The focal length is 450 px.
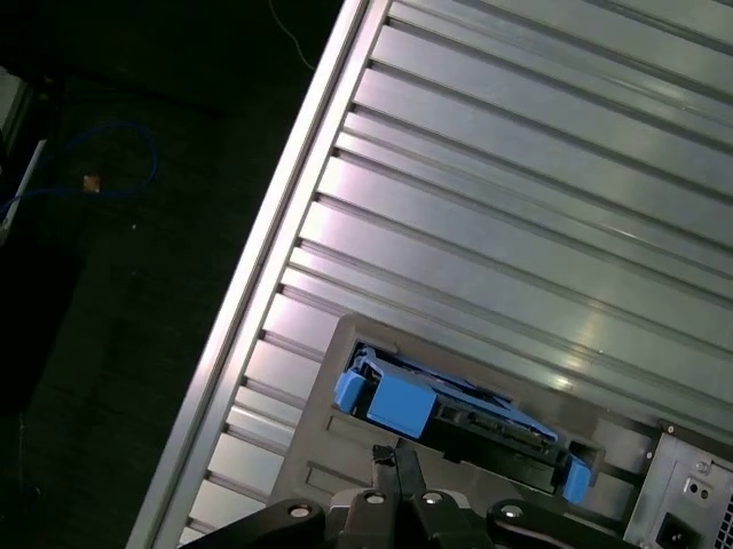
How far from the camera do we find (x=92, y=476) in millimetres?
1130

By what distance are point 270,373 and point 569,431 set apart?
9.45 inches

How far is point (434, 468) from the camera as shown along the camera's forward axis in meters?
0.349

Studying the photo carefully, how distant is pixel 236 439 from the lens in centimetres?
35.7

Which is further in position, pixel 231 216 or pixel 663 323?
pixel 231 216

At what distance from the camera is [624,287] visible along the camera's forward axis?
364mm

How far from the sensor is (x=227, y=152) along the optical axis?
1.166m

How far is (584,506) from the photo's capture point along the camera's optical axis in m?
0.355

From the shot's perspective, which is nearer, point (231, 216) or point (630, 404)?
point (630, 404)

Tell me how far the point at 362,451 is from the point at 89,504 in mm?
1131

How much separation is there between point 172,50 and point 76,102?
0.285m

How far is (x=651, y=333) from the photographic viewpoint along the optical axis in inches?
14.26

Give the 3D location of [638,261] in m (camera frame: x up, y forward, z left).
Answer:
(0.015, 0.365, -0.221)

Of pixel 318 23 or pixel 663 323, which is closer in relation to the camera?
pixel 663 323

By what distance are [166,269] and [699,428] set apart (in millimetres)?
1121

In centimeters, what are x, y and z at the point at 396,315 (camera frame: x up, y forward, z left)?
(-2.8, 36.3, -2.4)

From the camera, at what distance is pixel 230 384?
14.13 inches

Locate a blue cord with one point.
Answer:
(116,159)
